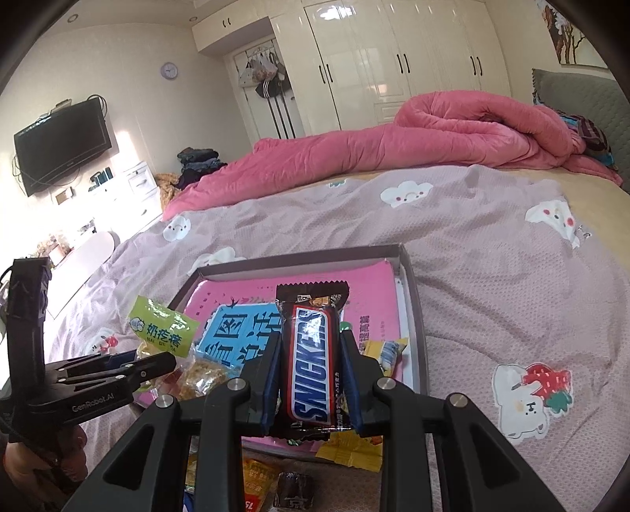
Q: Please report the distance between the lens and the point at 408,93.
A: I'd say 176.1 cm.
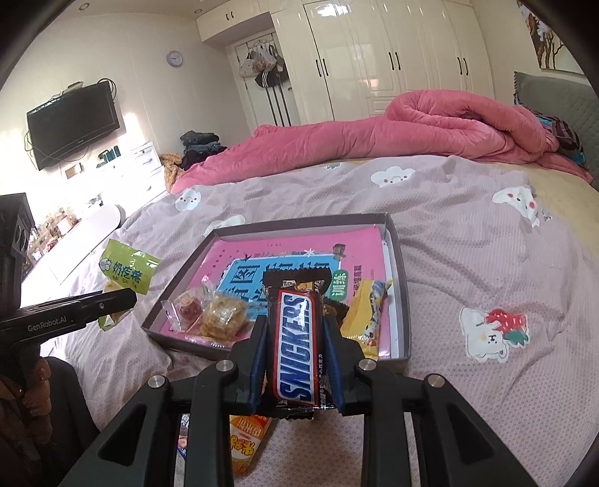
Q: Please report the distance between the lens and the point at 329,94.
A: I'd say 201.8 cm.
